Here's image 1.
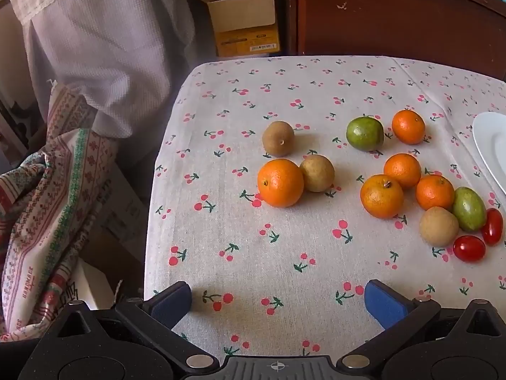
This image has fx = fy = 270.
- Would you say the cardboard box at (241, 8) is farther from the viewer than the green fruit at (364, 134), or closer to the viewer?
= farther
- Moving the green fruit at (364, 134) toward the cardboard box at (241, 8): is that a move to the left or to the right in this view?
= left
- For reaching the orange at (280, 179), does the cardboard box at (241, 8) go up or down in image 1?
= down
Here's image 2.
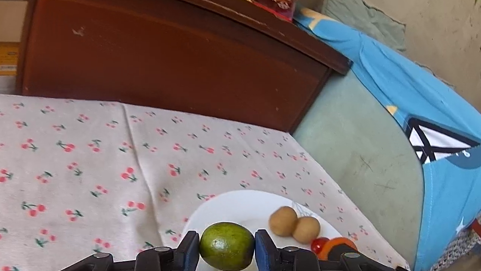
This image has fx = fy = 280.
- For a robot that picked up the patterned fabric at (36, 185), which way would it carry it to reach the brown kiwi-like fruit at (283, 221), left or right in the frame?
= right
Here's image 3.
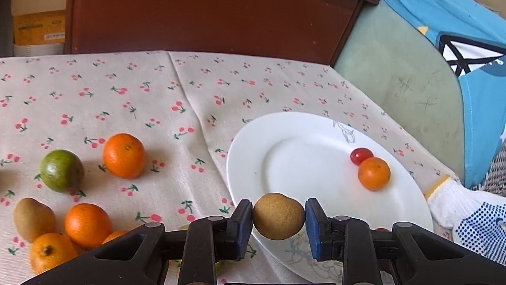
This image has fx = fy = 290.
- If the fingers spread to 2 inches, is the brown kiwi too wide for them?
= no
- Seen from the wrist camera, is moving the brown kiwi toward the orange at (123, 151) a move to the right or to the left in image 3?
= left
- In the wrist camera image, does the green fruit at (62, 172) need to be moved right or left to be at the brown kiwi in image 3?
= right
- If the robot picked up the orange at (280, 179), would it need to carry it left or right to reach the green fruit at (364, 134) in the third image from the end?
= right
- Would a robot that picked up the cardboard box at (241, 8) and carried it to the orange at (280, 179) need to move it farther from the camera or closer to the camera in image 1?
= closer
